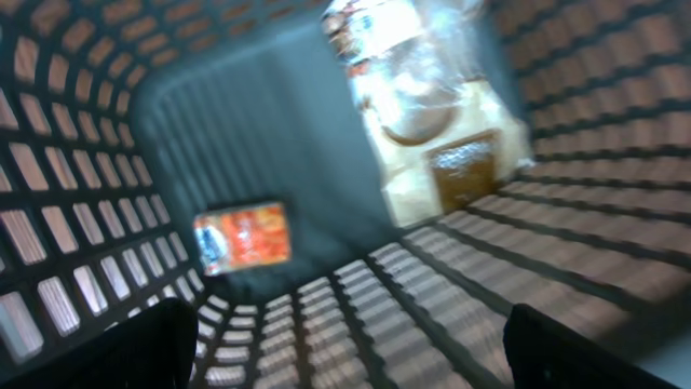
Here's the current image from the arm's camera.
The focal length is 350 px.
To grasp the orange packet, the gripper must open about 5.2 cm.
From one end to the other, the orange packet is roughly 7.6 cm.
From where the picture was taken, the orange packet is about 30.2 cm away.
